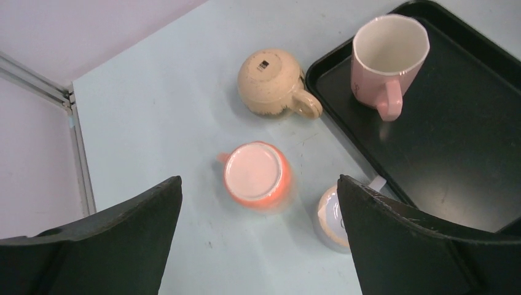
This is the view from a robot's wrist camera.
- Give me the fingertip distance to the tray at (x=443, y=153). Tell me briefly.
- My estimate: 0.322 meters.
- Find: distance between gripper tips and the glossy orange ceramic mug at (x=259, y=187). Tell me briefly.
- I estimate 0.163 meters.
